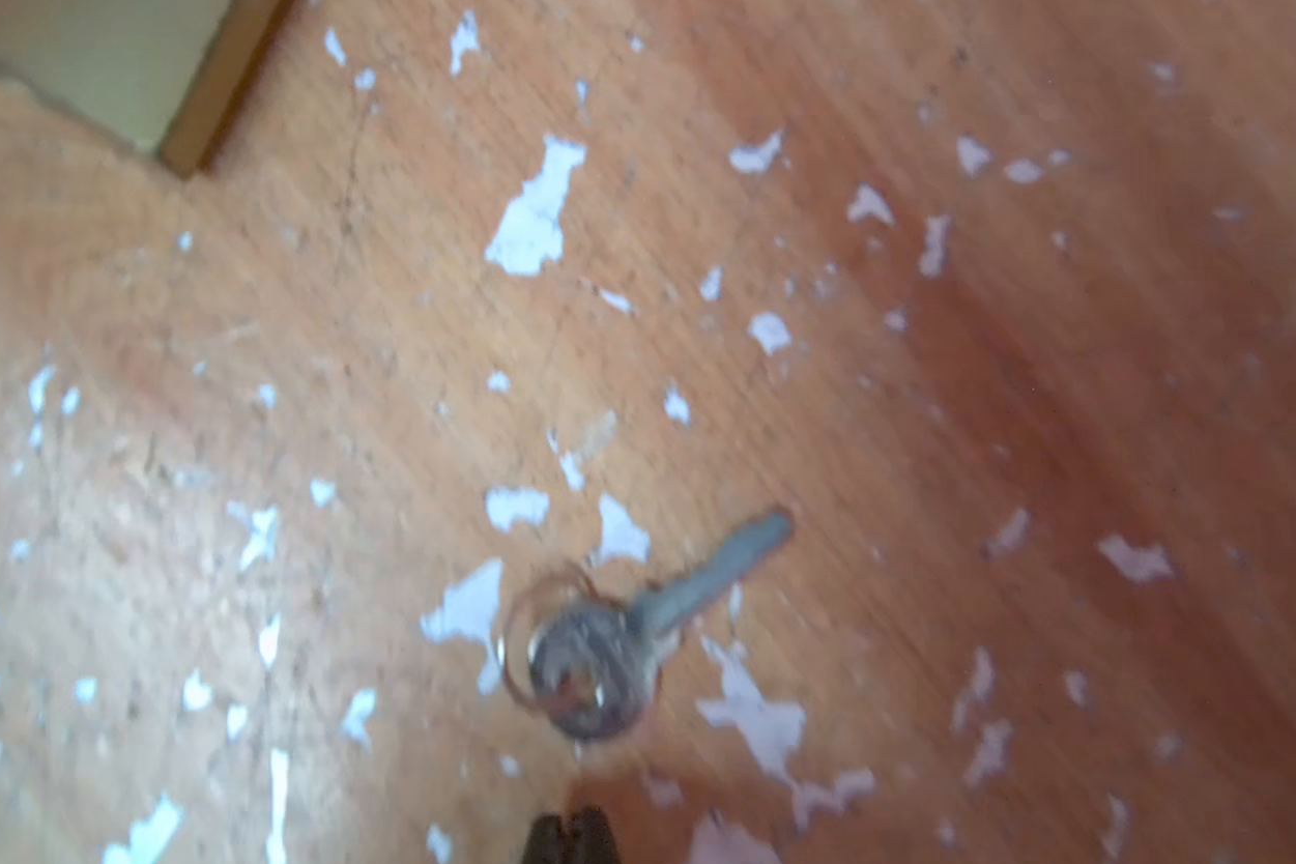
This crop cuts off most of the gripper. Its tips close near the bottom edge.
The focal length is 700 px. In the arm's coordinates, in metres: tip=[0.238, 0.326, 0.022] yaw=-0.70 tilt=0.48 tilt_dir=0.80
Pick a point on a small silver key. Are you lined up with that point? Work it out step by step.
Small silver key: pixel (603, 651)
Where the gripper would land: (557, 818)
Error right in the picture ≈ 0.007 m
Error up in the picture ≈ 0.023 m
Picture right, in the arm's axes = (cos(yaw), sin(yaw)) = (cos(-0.70), sin(-0.70)) = (0.765, -0.644)
Picture up, in the arm's axes = (-sin(yaw), cos(yaw)) = (0.644, 0.765)
Move = error right × picture right + error up × picture up = 0.007 × (0.765, -0.644) + 0.023 × (0.644, 0.765) = (0.020, 0.013) m
New position = tip + move = (0.238, 0.326) + (0.020, 0.013) = (0.258, 0.339) m
Length of the move = √(0.020² + 0.013²) = 0.024 m
Lined up (within 0.02 m)? 0.024 ≥ 0.02, so no
